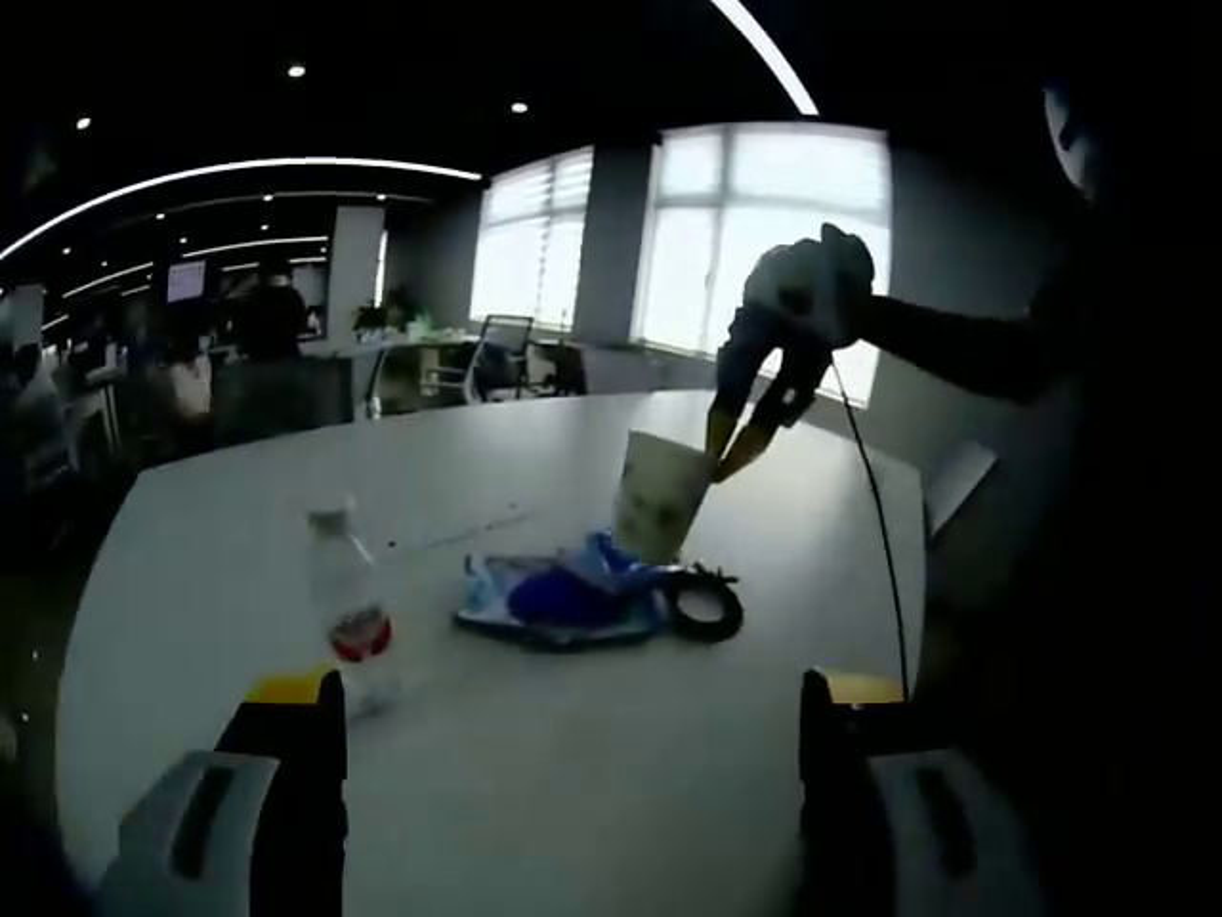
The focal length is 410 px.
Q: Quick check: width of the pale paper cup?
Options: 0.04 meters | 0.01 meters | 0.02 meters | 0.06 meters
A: 0.06 meters
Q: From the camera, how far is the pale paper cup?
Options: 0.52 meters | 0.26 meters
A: 0.26 meters
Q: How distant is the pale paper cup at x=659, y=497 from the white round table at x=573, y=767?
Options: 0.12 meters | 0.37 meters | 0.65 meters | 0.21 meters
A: 0.21 meters
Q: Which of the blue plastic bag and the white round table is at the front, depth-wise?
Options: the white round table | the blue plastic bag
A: the white round table
